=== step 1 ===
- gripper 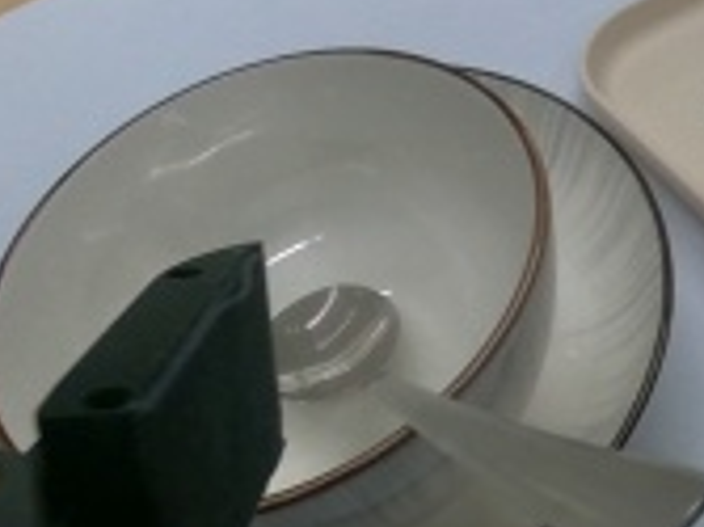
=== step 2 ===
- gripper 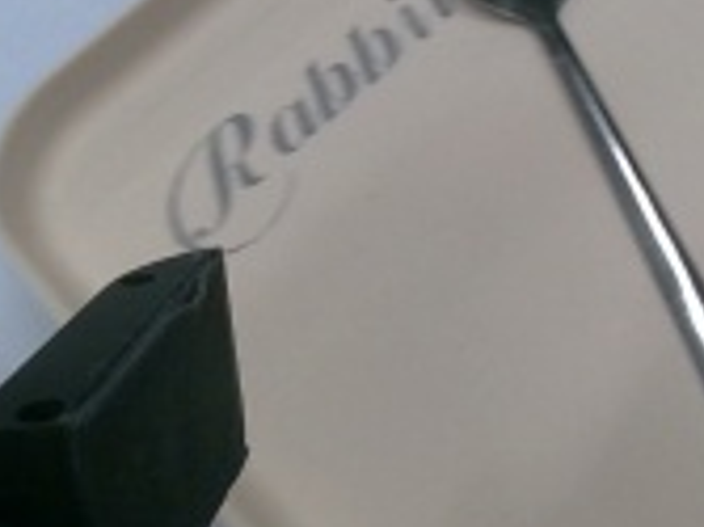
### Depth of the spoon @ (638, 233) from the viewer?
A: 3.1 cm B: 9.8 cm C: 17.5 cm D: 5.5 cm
C

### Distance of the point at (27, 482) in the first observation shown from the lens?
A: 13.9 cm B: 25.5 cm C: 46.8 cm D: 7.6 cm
D

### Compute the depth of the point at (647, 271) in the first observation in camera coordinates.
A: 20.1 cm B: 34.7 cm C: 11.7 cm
A

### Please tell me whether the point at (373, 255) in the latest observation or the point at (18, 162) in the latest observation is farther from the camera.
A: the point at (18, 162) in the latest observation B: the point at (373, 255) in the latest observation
A

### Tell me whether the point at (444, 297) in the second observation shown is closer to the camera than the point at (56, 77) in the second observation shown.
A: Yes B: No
A

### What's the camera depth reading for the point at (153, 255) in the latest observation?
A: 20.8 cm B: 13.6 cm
A

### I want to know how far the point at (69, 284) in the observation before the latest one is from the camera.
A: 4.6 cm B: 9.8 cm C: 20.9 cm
C

